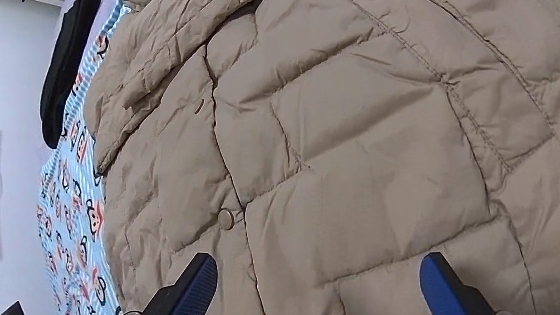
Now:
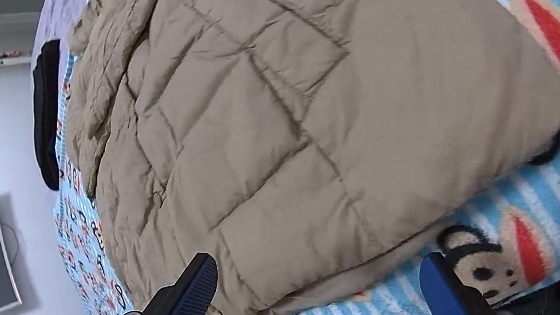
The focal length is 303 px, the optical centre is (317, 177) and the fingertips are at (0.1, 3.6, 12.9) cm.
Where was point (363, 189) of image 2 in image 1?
[554, 279]
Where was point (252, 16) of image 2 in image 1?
[459, 50]
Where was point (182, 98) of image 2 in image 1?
[322, 106]
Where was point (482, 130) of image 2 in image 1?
out of view
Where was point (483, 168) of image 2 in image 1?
out of view
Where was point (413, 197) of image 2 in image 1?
out of view
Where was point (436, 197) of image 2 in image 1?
out of view
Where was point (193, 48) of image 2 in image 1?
[353, 49]
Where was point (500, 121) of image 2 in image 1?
out of view
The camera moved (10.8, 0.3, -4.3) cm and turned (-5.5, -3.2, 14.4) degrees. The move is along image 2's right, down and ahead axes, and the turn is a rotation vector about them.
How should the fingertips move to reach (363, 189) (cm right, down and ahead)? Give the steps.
Match in image 1: (554, 279)
Lens distortion: too large to triangulate
Depth ≈ 15.3 cm
Right of the camera = (x - centre x) · depth / focal length = (363 - 317) · 15.3 / 303 = 2.3 cm
Down from the camera = (y - centre y) · depth / focal length = (189 - 177) · 15.3 / 303 = 0.6 cm
From the fingertips = (right, down, depth) - fingertips = (2.3, 0.6, 15.3) - (0.1, 3.6, 12.9) = (2.2, -3.0, 2.4) cm
Between the fingers? no
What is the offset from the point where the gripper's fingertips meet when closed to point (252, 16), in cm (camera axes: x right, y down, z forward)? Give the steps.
Match in image 1: (459, 50)
Lens distortion: too large to triangulate
Depth ≈ 18.0 cm
Right of the camera ≈ -4.4 cm
Down from the camera ≈ -10.8 cm
From the fingertips = (right, down, depth) - fingertips = (-4.4, -10.8, 18.0) - (0.1, 3.6, 12.9) = (-4.5, -14.4, 5.1) cm
Between the fingers? no
